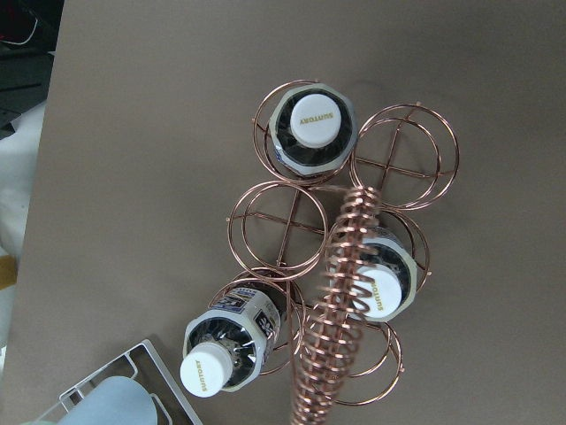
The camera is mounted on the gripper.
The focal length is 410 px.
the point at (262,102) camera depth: 44.7 centimeters
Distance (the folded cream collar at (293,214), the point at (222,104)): no folded cream collar in view
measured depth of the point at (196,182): 48.1 centimeters
